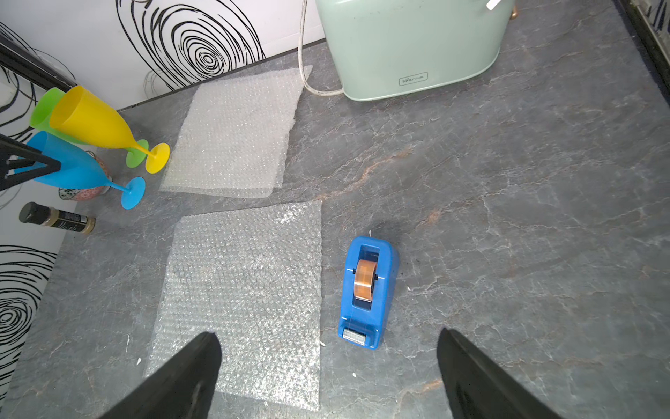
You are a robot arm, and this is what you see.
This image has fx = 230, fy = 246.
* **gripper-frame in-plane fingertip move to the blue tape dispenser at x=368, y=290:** 43 mm to the right; 102 mm down.
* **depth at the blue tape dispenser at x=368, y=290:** 257 mm.
